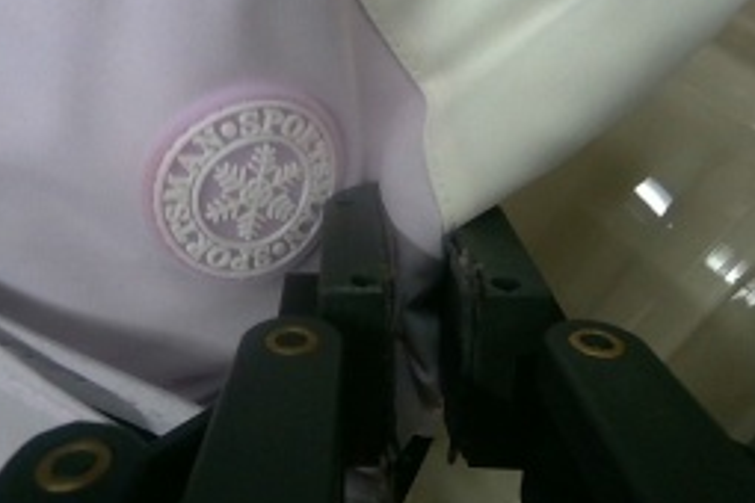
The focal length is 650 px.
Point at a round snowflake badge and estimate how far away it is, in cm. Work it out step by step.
Pixel: (244, 176)
Edge pixels: (155, 187), (333, 187)
Size in the image = 333 - 155 = 178 px
True size ≈ 2.3 cm
Distance from the camera = focal length · true size / size in the image = 650 · 2.3 / 178 = 8.4 cm
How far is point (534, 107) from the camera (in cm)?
8.0
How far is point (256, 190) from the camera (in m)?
0.081
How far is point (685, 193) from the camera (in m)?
0.163
